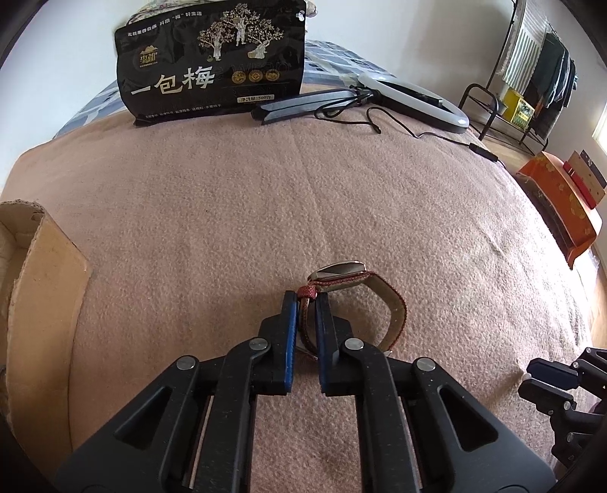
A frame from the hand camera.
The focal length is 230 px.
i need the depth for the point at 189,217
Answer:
About 15.6 cm
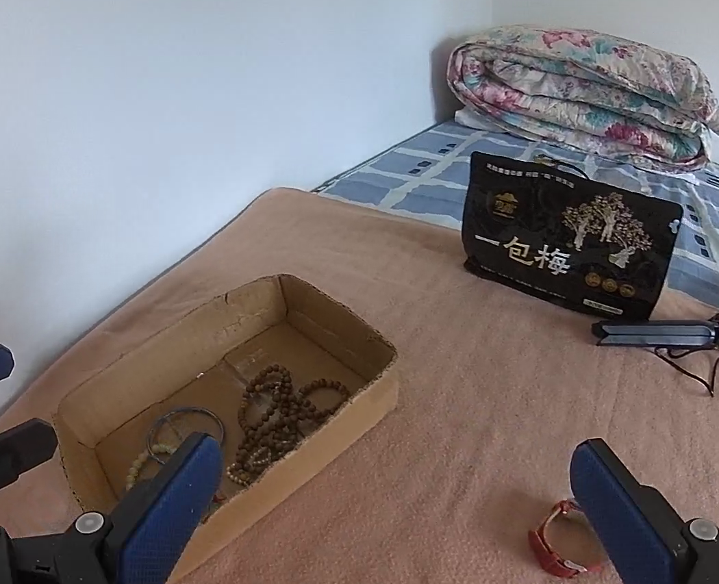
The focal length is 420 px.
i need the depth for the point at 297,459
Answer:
About 25.8 cm
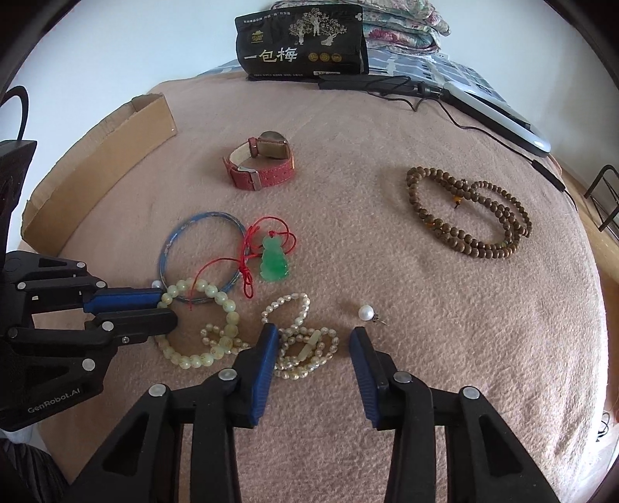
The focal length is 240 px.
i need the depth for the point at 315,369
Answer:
About 11.4 cm
